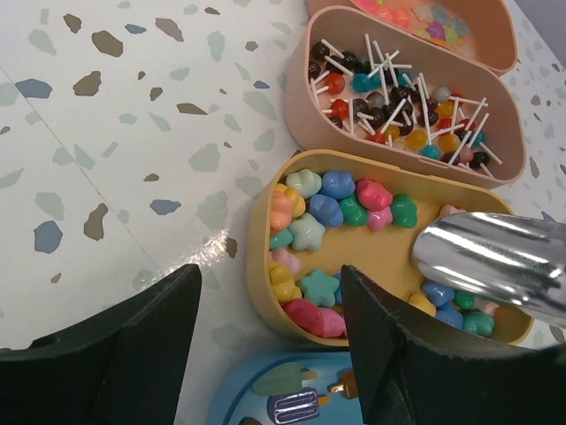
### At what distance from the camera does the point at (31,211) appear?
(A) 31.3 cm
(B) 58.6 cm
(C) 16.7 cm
C

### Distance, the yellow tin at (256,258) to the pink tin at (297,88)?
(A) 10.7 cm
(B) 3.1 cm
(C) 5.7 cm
A

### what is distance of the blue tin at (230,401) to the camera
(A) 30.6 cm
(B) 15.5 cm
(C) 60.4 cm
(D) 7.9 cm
B

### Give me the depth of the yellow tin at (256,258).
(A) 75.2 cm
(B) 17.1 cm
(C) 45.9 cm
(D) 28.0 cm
B

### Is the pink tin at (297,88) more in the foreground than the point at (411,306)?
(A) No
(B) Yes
A

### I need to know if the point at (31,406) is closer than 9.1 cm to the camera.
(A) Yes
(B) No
A

